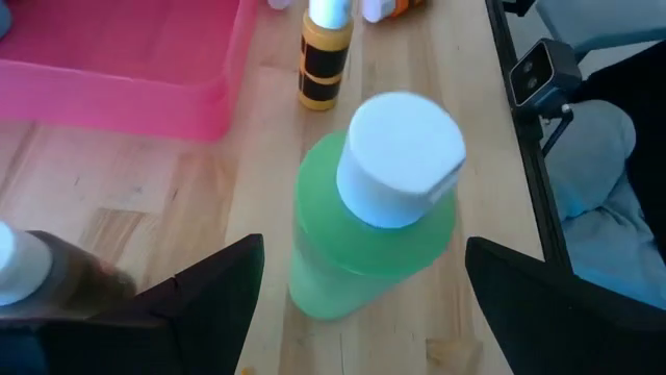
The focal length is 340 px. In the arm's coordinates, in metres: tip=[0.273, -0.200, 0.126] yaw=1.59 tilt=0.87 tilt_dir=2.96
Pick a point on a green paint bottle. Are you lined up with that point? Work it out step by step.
Green paint bottle: at (369, 225)
Spot straight below the gripper: (367, 249)
Gap right in the image ≈ -0.006 m
Gap up in the image ≈ -0.002 m
Image right, in the arm's axes = (cos(yaw), sin(yaw)) = (cos(1.59), sin(1.59)) = (-0.019, 1.000)
Image up, in the arm's axes = (-sin(yaw), cos(yaw)) = (-1.000, -0.019)
Move = gap right × image right + gap up × image up = -0.006 × (-0.019, 1.000) + (-0.002) × (-1.000, -0.019) = (0.002, -0.006) m
Target = tip + move = (0.273, -0.200) + (0.002, -0.006) = (0.275, -0.206) m
Distance to move = √(0.002² + (-0.006)²) = 0.006 m
Lined up (within 0.02 m)? 0.006 < 0.02, so yes
